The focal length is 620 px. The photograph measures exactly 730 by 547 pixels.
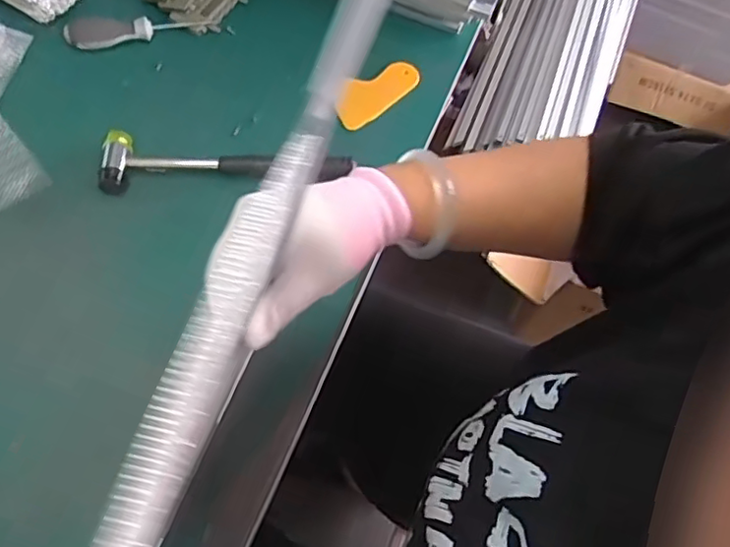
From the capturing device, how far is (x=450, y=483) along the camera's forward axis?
367mm

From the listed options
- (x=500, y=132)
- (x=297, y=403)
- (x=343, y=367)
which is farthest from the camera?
(x=500, y=132)

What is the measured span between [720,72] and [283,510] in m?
1.475

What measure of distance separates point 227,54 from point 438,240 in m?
0.380

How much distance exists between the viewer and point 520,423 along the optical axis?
0.336 metres

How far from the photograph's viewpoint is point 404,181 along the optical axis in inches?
16.60

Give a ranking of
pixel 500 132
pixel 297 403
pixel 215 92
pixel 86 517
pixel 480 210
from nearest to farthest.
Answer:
pixel 480 210, pixel 86 517, pixel 297 403, pixel 215 92, pixel 500 132

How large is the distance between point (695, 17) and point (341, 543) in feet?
4.808

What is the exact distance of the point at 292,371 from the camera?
1.872ft

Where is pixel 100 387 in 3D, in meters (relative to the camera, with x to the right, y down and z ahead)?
(-0.224, 0.096, 0.522)

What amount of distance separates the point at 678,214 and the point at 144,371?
431mm

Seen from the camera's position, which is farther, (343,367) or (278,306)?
(343,367)

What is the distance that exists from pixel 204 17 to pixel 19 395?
441 mm

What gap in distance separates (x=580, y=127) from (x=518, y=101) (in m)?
0.137

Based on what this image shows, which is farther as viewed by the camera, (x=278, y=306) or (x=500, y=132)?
(x=500, y=132)

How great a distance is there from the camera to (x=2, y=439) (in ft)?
1.599

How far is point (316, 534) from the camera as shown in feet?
3.547

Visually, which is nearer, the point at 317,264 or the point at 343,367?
the point at 317,264

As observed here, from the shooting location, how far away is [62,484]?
48.8 cm

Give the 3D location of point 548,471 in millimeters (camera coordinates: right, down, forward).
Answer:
(93, 101, 312)

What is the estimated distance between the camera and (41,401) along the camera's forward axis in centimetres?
50.5

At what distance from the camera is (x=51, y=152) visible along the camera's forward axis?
60.3 cm

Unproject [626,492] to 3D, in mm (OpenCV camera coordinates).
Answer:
(120, 101, 283)
